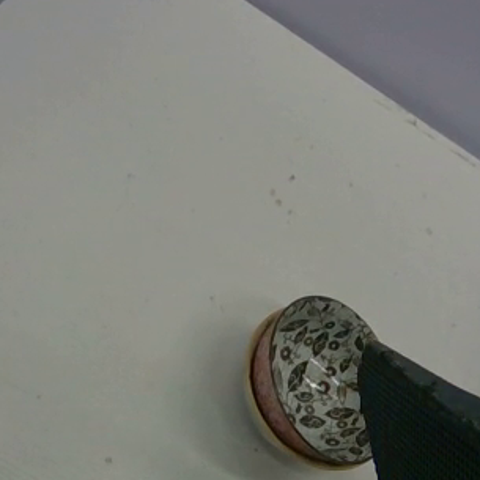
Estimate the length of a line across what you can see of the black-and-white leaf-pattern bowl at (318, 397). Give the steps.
Real size ≈ 11.4 cm
Opposite edges: (307, 459), (312, 296)
Apparent size = √((312 - 307)² + (459 - 296)²) = 163 px
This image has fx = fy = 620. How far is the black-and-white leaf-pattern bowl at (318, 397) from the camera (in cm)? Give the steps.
Depth = focal length × real size / apparent size = 620 × 11.4 / 163 = 43.4 cm
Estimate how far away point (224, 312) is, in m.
0.491
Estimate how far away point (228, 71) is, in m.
0.626
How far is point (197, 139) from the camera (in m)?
0.565
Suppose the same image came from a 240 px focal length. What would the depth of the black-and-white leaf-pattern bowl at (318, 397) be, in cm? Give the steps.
Depth = focal length × real size / apparent size = 240 × 11.4 / 163 = 16.8 cm
